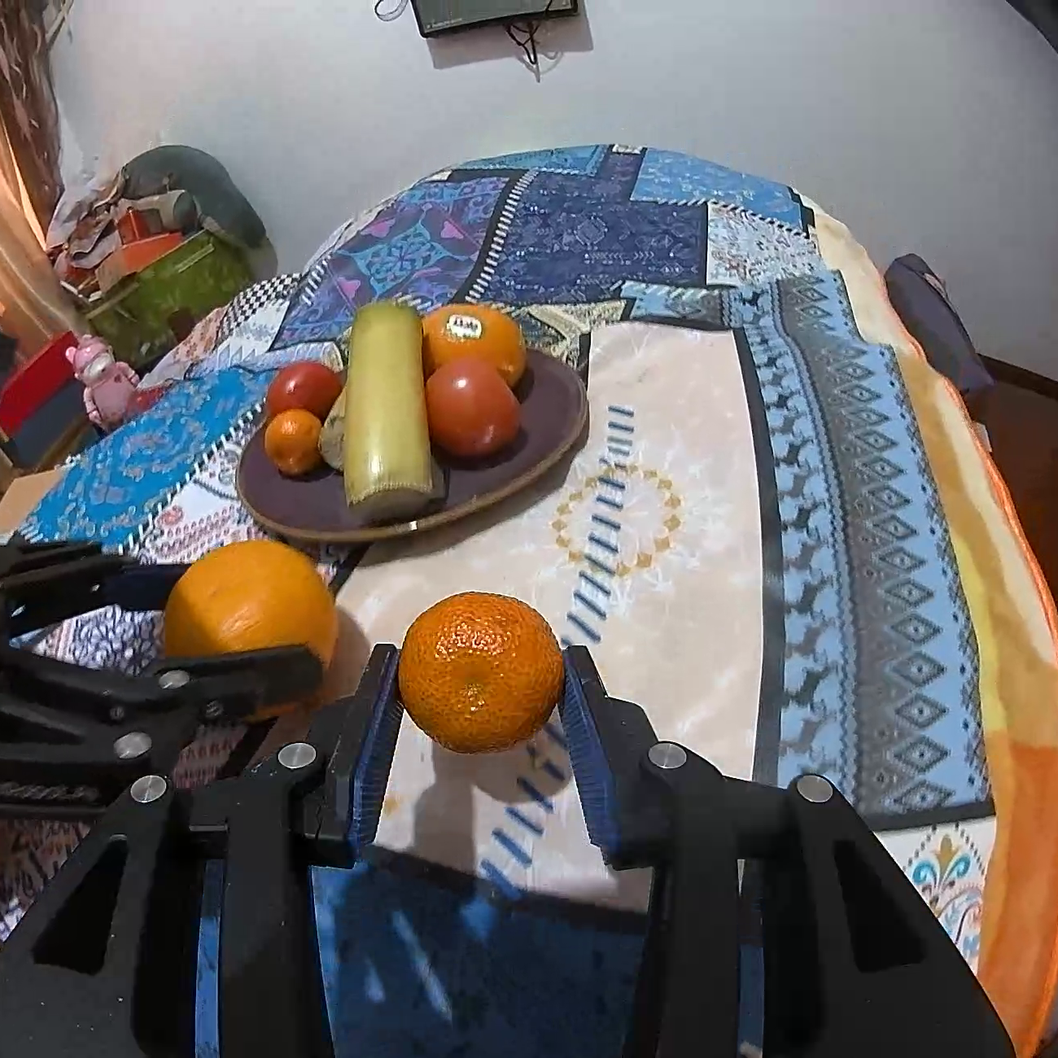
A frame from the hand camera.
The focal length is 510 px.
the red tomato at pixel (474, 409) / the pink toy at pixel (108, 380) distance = 98.3 centimetres
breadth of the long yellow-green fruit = 3.4 centimetres
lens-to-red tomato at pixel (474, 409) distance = 22.2 centimetres
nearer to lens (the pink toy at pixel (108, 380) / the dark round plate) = The dark round plate
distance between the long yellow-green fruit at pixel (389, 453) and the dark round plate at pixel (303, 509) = 6.6 centimetres
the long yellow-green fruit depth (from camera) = 19.7 centimetres
